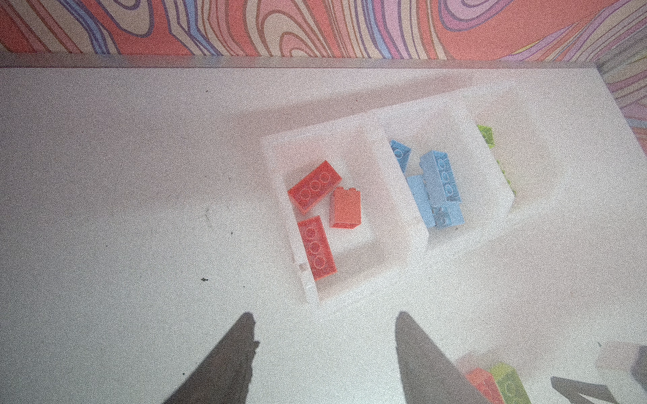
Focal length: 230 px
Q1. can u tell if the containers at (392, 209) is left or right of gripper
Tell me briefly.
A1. That's right.

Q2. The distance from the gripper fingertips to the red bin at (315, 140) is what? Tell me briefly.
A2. Roughly 0.19 m.

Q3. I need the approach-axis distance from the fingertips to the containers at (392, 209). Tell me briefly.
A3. About 0.14 m along the axis.

